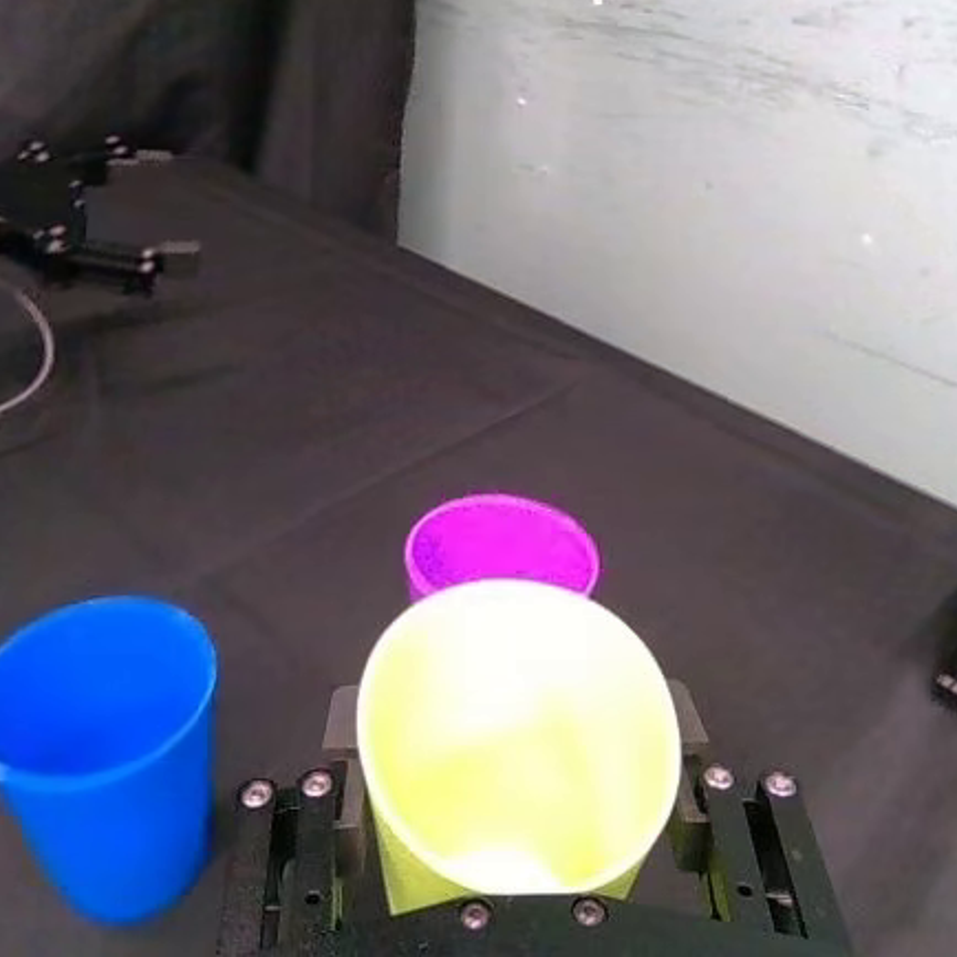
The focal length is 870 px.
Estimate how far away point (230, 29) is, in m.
0.865
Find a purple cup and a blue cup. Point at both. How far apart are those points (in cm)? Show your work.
Purple cup: pixel (481, 536), depth ~ 32.1 cm
Blue cup: pixel (89, 713), depth ~ 27.1 cm
Offset in the image plane ~ 13.4 cm
Depth offset = 32.1 - 27.1 = 5.0 cm
Total distance = sqrt(offset in the image plane**2 + depth offset**2) = sqrt(13.4**2 + 5.0**2) = 14.3 cm
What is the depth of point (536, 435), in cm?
50.3
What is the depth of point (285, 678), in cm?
34.2
